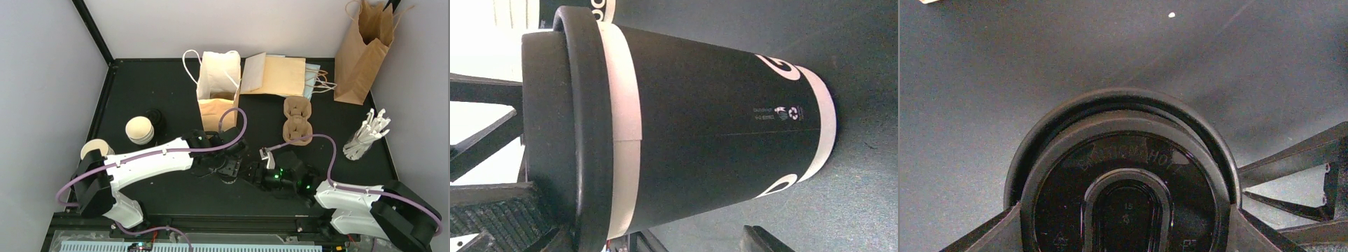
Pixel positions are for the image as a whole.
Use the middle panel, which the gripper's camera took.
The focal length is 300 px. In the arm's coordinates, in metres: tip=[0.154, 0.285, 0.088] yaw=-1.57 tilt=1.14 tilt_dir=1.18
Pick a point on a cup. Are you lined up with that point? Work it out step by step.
Cup: pixel (714, 129)
Where the gripper would land, going straight down: (833, 203)
Gap right in the image ≈ 0.006 m (measured in the arm's xy plane; from this camera angle, the point appears left of the landing spot)
Gap up in the image ≈ 0.036 m
Image right, in the arm's axes = (cos(yaw), sin(yaw)) = (cos(-1.57), sin(-1.57)) = (0.001, -1.000)
Image up, in the arm's axes = (-sin(yaw), cos(yaw)) = (1.000, 0.001)
Move = gap right × image right + gap up × image up = 0.006 × (0.001, -1.000) + 0.036 × (1.000, 0.001) = (0.036, -0.006) m
New position = tip + move = (0.154, 0.285) + (0.036, -0.006) = (0.190, 0.279) m
Distance to move = √(0.036² + (-0.006)²) = 0.036 m
Lined up (within 0.02 m)? 0.036 ≥ 0.02, so no
